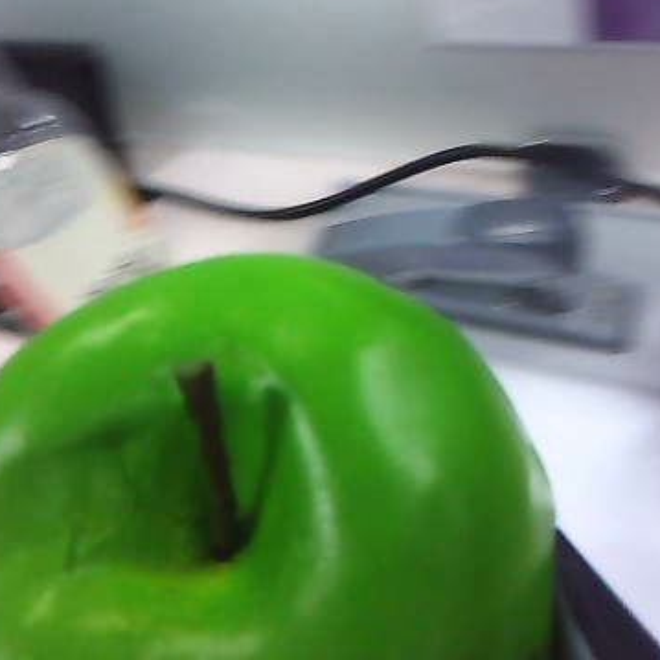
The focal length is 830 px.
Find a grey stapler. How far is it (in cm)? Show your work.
Position in the image: (495, 263)
Endpoints: (338, 224), (633, 286)
Size in the image = √((633 − 338)² + (286 − 224)²) = 301 px
Real size ≈ 12.4 cm
Distance = focal length × real size ÷ size in the image = 830 × 12.4 ÷ 301 = 34.2 cm
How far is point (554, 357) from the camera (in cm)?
33.2
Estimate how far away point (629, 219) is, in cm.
36.5
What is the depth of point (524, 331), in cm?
33.8
